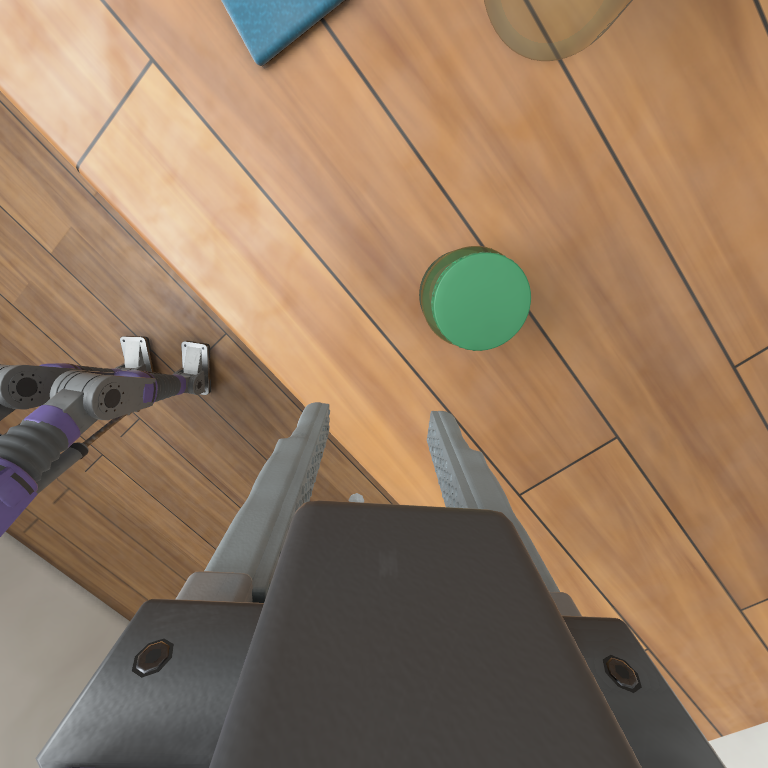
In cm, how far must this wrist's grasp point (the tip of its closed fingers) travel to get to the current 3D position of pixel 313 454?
5.1

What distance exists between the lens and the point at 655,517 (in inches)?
12.70

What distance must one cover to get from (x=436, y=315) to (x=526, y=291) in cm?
5.0

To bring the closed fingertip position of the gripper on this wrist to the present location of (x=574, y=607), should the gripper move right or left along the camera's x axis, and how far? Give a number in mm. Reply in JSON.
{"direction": "right", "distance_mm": 41}

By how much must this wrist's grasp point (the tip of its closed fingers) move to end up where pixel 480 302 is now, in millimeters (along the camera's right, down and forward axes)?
(56, -65, 22)

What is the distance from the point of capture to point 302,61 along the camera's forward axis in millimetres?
223

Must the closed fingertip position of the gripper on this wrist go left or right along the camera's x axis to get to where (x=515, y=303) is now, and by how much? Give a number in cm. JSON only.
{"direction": "right", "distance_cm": 7.6}

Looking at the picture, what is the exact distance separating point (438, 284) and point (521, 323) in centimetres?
5.2

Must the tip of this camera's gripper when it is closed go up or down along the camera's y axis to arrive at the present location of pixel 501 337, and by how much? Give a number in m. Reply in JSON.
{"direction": "up", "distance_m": 0.046}

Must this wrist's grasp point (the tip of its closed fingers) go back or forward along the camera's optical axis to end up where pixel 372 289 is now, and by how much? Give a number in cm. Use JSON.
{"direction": "forward", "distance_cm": 10.1}

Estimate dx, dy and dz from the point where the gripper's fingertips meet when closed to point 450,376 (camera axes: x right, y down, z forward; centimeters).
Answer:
(5.9, -2.5, 12.1)

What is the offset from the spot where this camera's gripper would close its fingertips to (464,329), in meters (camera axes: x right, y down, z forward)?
(0.049, -0.050, 0.028)

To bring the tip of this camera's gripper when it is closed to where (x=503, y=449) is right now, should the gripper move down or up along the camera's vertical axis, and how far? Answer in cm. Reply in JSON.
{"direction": "down", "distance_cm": 4.1}

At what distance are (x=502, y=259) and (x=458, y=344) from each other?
5.1 cm

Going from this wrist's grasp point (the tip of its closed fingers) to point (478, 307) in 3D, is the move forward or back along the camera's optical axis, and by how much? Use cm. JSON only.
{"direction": "forward", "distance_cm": 2.3}

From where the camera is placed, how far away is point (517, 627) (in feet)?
0.11

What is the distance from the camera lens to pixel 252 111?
23.4 cm

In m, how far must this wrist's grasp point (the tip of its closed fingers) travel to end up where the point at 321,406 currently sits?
0.03

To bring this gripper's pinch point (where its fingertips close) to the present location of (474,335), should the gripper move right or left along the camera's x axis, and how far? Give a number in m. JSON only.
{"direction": "right", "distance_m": 0.055}

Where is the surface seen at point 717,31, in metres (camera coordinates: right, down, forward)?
(0.204, -0.215, 0.207)
